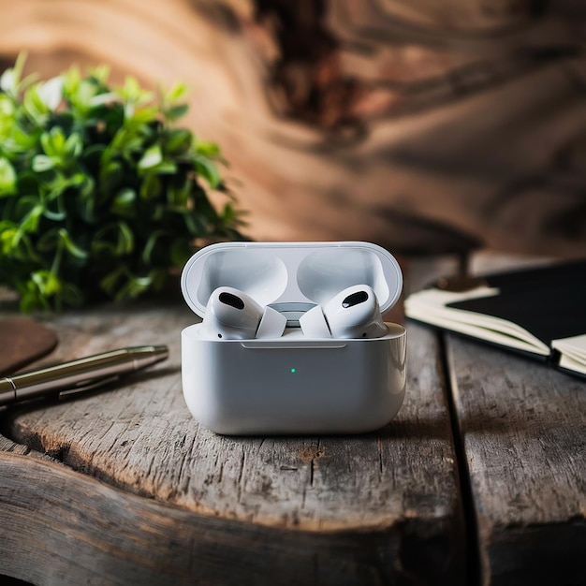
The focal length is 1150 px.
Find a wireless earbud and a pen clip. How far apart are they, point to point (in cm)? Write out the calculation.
Wireless earbud: at (346, 315), depth ≈ 30.2 cm
Pen clip: at (88, 386), depth ≈ 36.0 cm
Difference in the image plane ≈ 8.2 cm
Depth difference = 36.0 - 30.2 = 5.8 cm
Total distance = sqrt(difference in the image plane^2 + depth difference^2) = sqrt(8.2^2 + 5.8^2) = 10.0 cm
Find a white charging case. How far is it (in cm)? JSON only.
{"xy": [293, 358], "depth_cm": 30.1}
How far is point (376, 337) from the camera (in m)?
0.306
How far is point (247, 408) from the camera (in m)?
0.305
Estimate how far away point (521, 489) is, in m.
0.286
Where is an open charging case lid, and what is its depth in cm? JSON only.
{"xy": [291, 273], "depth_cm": 32.3}
